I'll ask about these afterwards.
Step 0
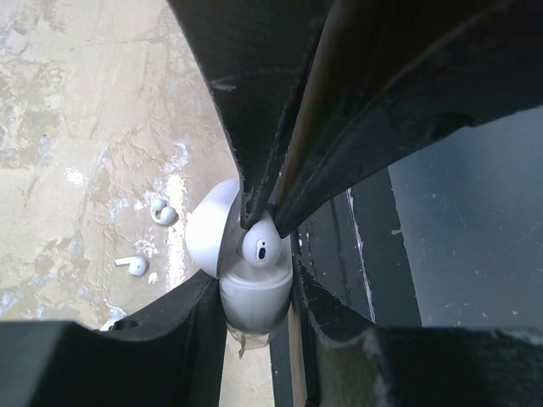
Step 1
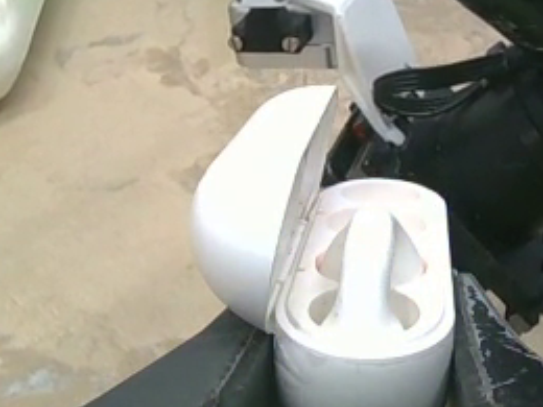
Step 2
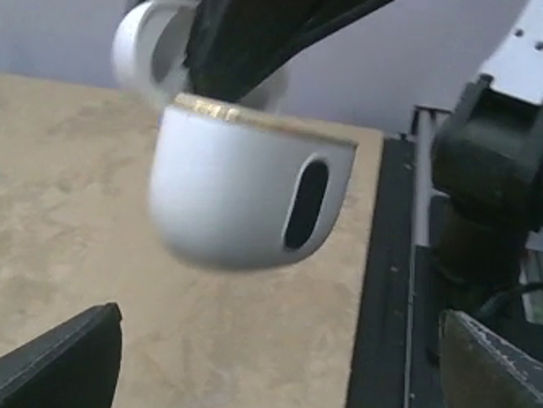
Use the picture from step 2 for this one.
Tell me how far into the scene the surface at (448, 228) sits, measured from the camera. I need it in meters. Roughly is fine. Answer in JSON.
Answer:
{"answer_m": 0.47}
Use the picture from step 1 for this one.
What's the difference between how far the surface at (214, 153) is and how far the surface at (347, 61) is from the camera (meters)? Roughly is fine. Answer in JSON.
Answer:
{"answer_m": 0.25}
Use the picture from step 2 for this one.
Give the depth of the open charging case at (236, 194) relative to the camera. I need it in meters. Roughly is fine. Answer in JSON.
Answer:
{"answer_m": 0.11}
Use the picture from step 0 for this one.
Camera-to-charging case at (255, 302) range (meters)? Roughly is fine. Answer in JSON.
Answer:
{"answer_m": 0.10}
